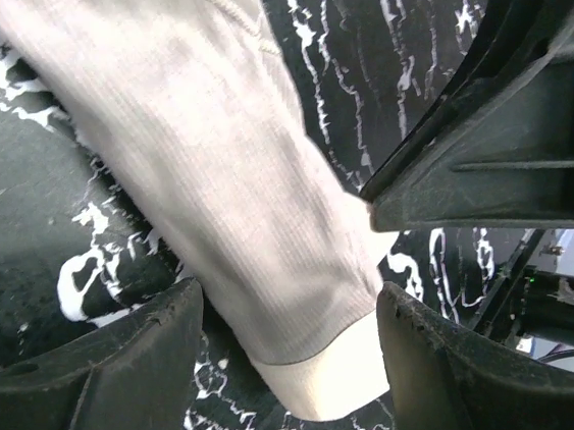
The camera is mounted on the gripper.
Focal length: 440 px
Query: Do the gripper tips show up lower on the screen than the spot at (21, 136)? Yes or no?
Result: Yes.
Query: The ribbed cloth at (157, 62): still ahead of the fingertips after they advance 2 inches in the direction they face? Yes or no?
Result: No.
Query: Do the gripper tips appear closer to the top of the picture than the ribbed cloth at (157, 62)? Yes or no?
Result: No.
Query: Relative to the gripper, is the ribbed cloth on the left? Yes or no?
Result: Yes.
